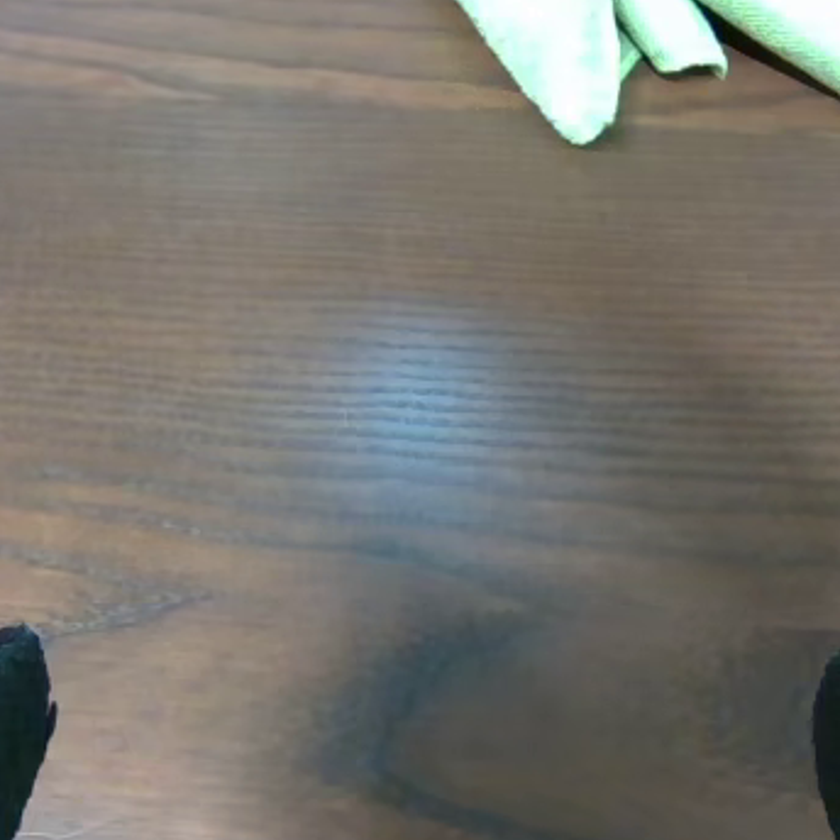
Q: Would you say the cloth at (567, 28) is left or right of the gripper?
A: Right
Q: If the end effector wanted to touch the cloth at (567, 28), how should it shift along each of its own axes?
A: Right: 0.049 m, up: 0.080 m and forward: 0.242 m
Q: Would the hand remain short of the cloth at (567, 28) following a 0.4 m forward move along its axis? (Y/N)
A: N
